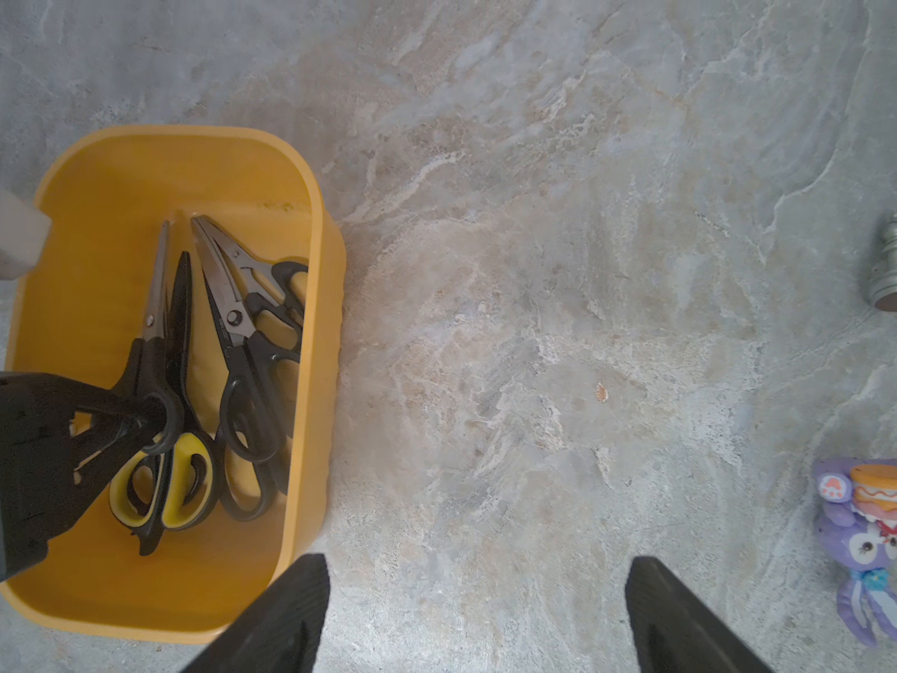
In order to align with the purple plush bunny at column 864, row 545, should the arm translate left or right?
right
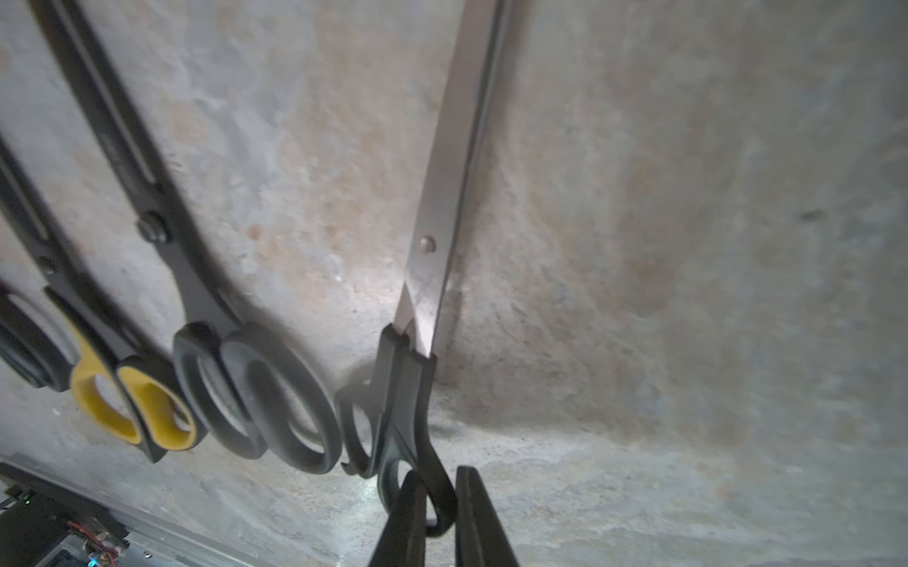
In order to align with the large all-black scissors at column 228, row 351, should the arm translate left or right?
left
